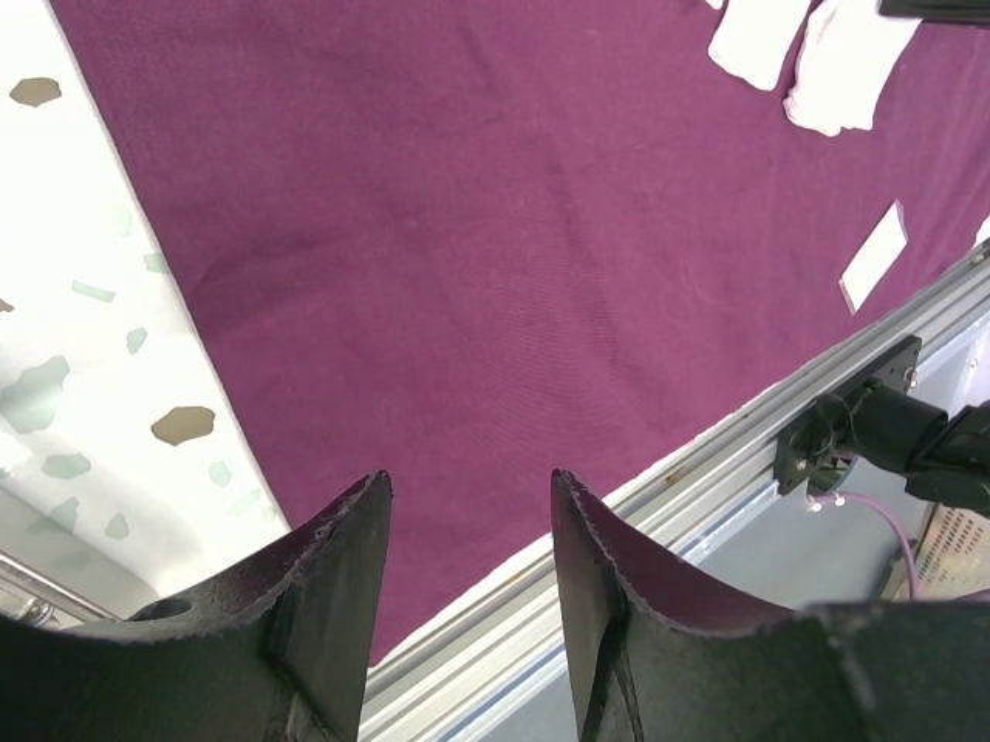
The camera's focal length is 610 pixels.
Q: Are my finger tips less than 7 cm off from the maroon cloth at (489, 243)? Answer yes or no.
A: no
